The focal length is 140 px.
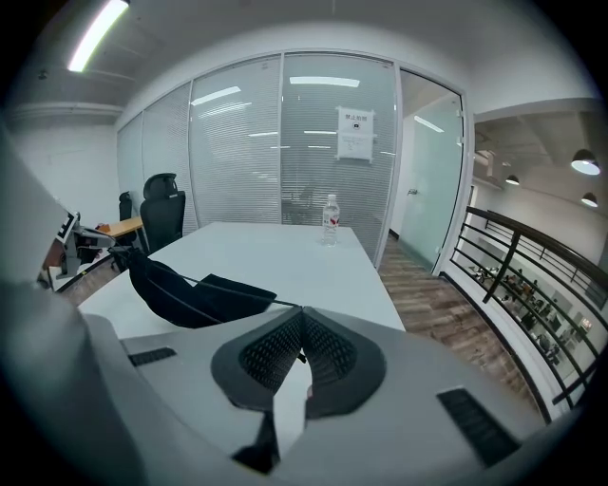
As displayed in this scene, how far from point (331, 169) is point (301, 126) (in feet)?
1.542

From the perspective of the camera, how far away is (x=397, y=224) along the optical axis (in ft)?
7.790

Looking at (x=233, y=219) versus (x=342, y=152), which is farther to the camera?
(x=233, y=219)

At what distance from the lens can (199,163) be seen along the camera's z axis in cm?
127.1

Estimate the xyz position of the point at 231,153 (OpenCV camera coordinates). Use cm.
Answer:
(-73.4, -84.8, 121.8)

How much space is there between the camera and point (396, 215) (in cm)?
239.1

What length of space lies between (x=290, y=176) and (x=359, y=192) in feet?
2.173

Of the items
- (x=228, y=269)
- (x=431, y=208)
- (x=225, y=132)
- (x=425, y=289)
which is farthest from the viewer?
(x=431, y=208)

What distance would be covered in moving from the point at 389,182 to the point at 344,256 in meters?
1.092

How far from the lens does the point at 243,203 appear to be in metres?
1.407

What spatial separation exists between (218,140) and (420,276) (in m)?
2.819

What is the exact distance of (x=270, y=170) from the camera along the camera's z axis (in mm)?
1259

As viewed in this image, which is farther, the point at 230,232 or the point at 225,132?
the point at 225,132

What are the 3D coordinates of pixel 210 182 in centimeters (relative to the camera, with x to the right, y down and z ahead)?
(-103.2, -60.8, 134.7)

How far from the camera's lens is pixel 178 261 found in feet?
1.557

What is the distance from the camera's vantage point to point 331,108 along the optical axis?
99.9cm

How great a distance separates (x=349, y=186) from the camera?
4.127 ft

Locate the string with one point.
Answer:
(256, 297)

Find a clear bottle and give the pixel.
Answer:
[331,220]
